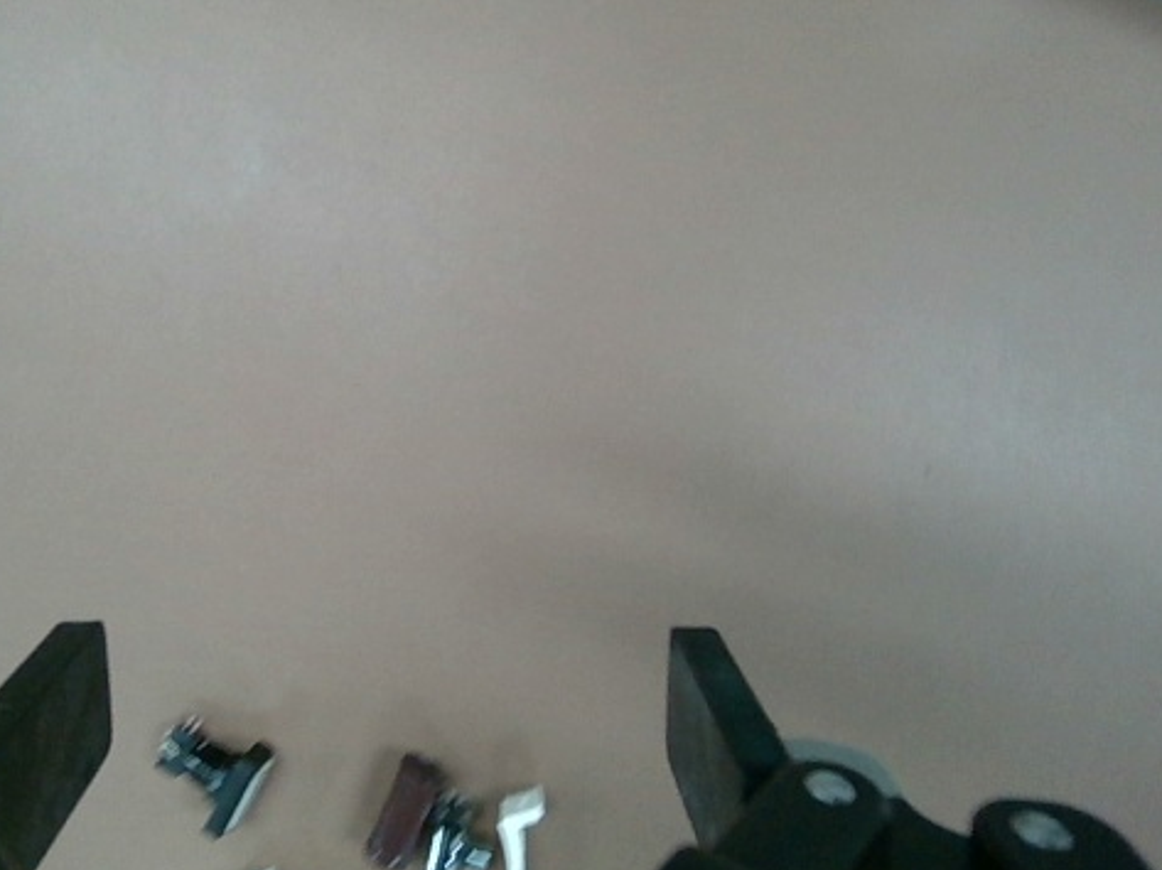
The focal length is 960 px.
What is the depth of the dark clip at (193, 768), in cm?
58.5
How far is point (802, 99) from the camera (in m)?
0.57
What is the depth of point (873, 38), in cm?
56.4
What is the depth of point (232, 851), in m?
0.59
